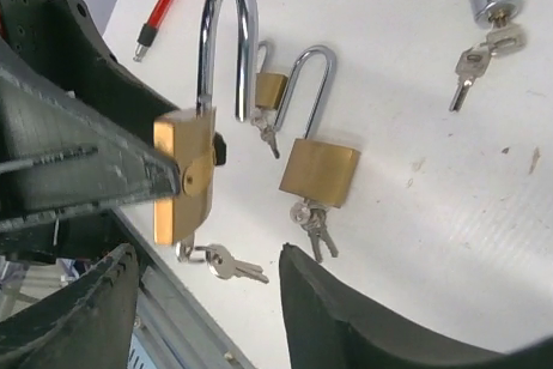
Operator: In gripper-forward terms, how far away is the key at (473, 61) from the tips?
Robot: 0.176m
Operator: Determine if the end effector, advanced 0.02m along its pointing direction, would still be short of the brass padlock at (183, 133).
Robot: Yes
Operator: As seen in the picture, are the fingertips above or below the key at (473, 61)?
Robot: Below
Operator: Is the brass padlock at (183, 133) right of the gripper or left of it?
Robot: Left
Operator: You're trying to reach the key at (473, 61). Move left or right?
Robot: Right
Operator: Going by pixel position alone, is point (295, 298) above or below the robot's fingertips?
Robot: Below
